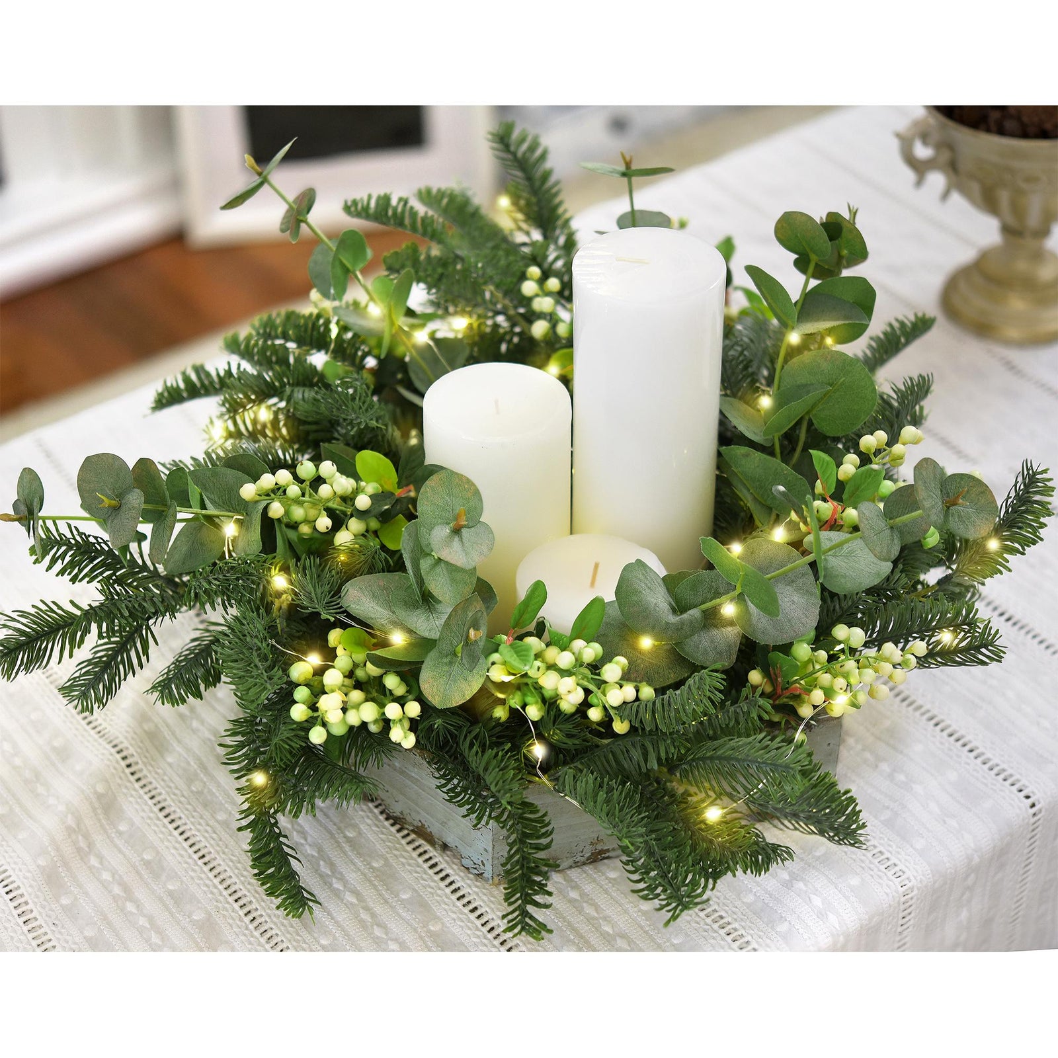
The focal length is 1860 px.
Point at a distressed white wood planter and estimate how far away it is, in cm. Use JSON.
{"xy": [491, 842], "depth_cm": 94.8}
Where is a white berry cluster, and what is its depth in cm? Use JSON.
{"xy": [839, 673], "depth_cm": 90.4}
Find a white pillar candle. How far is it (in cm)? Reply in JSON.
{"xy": [647, 389], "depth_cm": 94.5}
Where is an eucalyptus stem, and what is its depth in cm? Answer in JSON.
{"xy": [807, 560], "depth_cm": 87.7}
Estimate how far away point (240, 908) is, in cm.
99.1
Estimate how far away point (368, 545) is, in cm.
94.7
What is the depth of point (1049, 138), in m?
1.283
